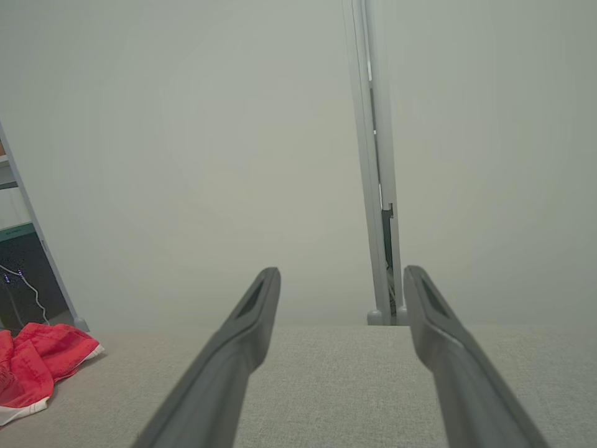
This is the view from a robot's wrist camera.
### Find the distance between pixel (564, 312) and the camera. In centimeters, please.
59 centimeters

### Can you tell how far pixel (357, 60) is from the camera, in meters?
0.59 meters

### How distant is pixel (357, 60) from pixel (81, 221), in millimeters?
845 millimeters

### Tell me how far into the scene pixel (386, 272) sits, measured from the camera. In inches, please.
28 inches

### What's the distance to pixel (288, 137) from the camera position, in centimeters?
67 centimeters

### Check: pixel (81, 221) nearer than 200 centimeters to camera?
yep

